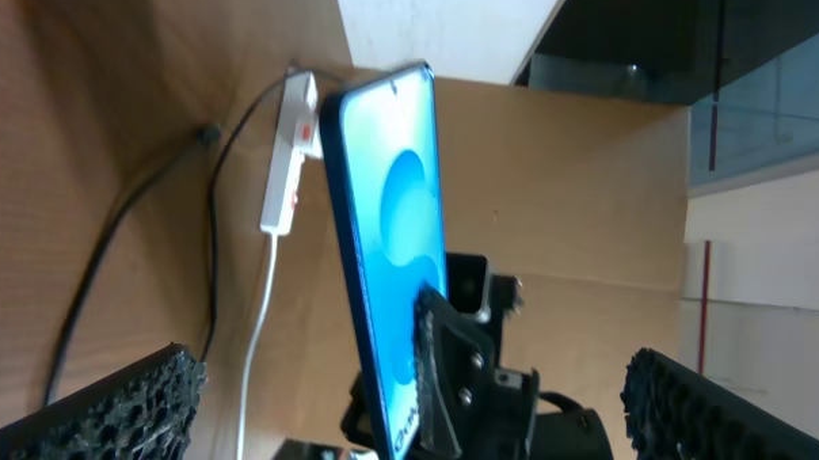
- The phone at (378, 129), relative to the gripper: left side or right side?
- Left
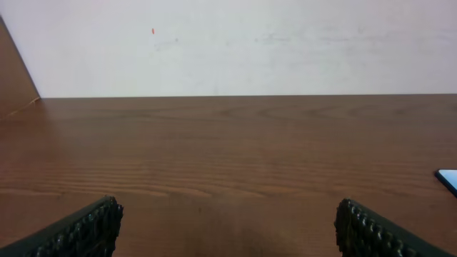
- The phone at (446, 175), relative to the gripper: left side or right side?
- Right
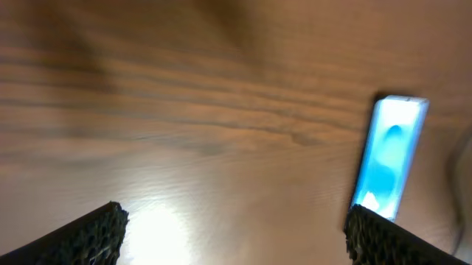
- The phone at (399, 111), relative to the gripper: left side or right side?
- Right
